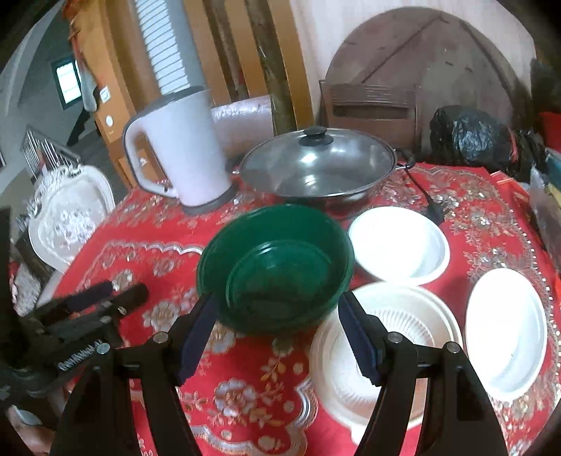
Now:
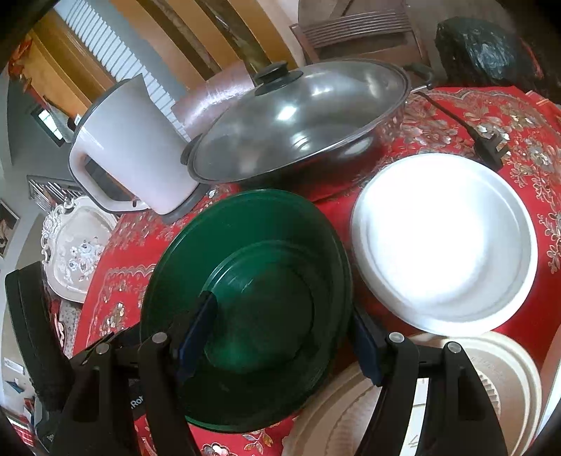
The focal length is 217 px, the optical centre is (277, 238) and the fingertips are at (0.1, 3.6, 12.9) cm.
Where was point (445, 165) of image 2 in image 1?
[404, 215]
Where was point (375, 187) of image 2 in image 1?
[361, 220]
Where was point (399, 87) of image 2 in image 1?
[389, 164]
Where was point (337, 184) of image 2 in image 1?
[336, 215]
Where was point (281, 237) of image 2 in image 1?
[306, 240]
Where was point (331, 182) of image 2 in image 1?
[334, 213]
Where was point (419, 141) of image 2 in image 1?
[392, 199]
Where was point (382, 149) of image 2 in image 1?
[368, 200]
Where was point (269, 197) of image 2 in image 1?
[309, 210]
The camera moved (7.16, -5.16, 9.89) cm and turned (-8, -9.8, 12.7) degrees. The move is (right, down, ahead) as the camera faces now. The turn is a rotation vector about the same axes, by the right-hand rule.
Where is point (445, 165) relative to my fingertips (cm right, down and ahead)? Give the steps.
Same point in image 1: (404, 215)
Lens distortion: too large to triangulate
Depth by eye: about 11.8 cm
Right of the camera: about 12.4 cm
Down from the camera: about -5.5 cm
Offset = (right, down, depth) - fingertips = (12.4, -5.5, 11.8) - (0.1, 3.6, 12.9) = (12.3, -9.1, -1.1) cm
Between the fingers? no
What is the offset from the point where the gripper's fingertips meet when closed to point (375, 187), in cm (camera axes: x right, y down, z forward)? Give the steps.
Same point in image 1: (361, 220)
Lens distortion: small
Corrected for the turn = (361, 220) rotated by (8, 9.8, -12.7) degrees = (400, 161)
Disparity in y = 161 - 187 = -26 px
Pixels from centre = 161 - 238 = -77 px
Depth = (focal length * move down - pixels from centre * move ahead) / disparity = (217 * (-5.16) - (-77) * 9.89) / (-26) = (-1119.72 - (-761.53)) / (-26) = -358.19 / (-26) = 13.8 cm
Right of the camera: about 6.8 cm
Down from the camera: about -3.6 cm
Offset = (right, down, depth) - fingertips = (6.8, -3.6, 13.8) - (0.1, 3.6, 12.9) = (6.7, -7.2, 0.9) cm
Between the fingers? no
